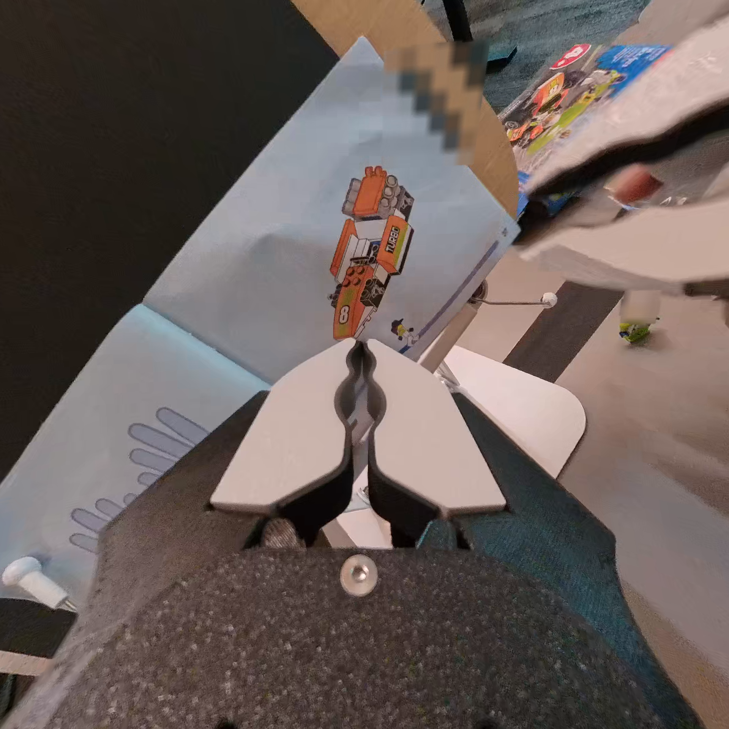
distance from camera to pixel (534,145), in mm? Number only.
317
In this picture, how far from the camera is the open instruction booklet at pixel (253,284), in mm? Number only.
117
please estimate depth for pixel (38,124)
(Unit: mm) Number only.
88
I want the one farther from the camera, pixel (23,355) or the white stand at pixel (524,414).
white stand at pixel (524,414)
How long would a straight line from the white stand at pixel (524,414) to pixel (23,355) be, in mm? Number only.
304
For pixel (564,443) and pixel (97,22), whose distance to the camera is larger?
pixel (564,443)
Distance from pixel (97,22) to the open instruction booklet at pixel (253,284), in mm? Number only.
81
Which is the closer of the two, pixel (17,215) or pixel (675,569)?
pixel (17,215)
